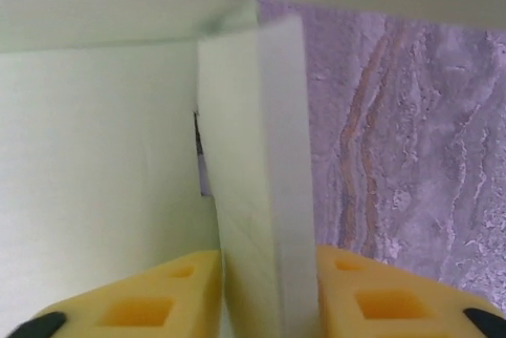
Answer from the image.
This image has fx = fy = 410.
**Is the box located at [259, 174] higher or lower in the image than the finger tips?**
The box located at [259, 174] is higher in the image.

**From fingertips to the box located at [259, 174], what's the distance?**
Distance is 33 mm.

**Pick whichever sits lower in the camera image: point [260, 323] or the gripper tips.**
Point [260, 323] is lower in the camera image.

